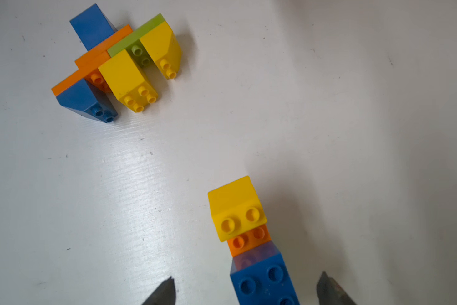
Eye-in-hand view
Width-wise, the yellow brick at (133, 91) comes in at 3.5 cm.
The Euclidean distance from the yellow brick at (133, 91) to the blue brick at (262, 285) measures 19.7 cm.
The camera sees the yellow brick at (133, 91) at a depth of 20.5 cm.
